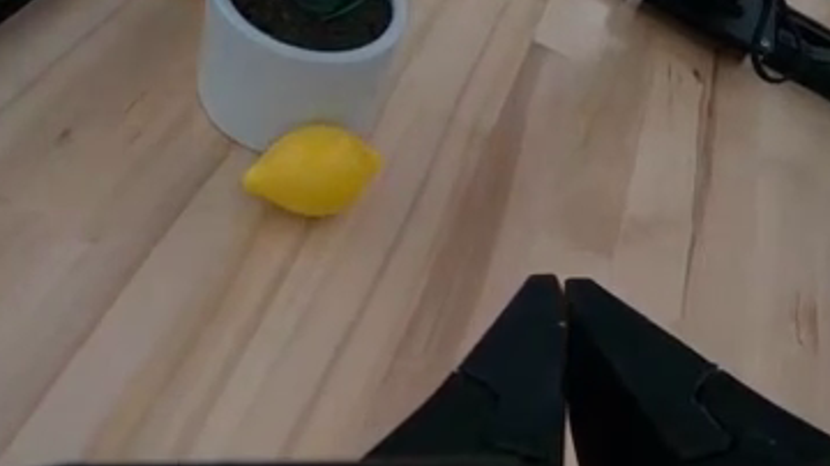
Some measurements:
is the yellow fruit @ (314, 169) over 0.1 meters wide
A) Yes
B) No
B
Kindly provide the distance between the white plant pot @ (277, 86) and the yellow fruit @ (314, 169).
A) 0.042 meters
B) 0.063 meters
A
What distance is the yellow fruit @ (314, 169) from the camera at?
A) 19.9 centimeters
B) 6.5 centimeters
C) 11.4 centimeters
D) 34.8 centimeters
D
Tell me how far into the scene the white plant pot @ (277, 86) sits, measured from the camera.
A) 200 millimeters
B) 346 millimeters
B
